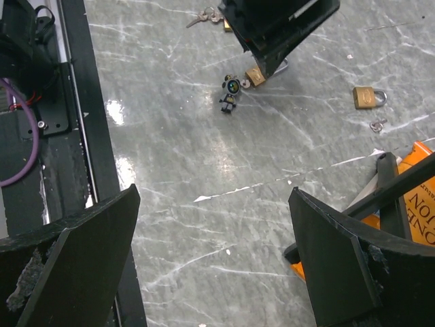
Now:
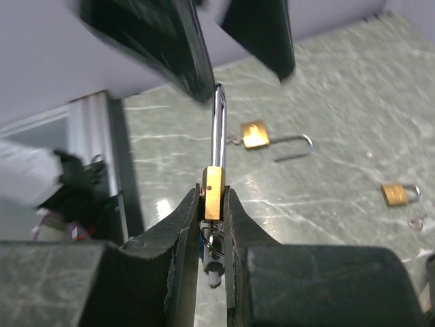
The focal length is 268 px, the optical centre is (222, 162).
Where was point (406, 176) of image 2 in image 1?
[378, 82]
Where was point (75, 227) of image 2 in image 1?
[12, 93]
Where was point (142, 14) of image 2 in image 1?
moved
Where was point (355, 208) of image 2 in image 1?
[326, 107]
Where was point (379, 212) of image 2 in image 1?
[347, 113]
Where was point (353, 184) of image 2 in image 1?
[329, 83]
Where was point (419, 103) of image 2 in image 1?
[408, 11]
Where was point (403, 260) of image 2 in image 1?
[358, 157]
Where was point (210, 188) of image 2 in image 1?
moved
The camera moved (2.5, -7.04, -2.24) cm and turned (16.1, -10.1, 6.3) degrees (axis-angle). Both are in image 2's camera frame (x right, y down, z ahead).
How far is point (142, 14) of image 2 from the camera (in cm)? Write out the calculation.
In image 1: it moved, so can't triangulate
Estimated depth ~ 12.8 cm
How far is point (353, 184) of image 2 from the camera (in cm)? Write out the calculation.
In image 1: (329, 83)
Lens distortion: small
Corrected for the turn = (329, 83) rotated by (-16.1, 10.1, -6.3) degrees = (376, 143)
Disparity in y = 143 - 184 = -41 px
Pixels from centre = 143 - 162 = -19 px
Depth = (focal length * move down - pixels from centre * move ahead) / disparity = (268 * (-7.04) - (-19) * (-2.24)) / (-41) = (-1886.72 - 42.56) / (-41) = -1929.28 / (-41) = 47.1 cm
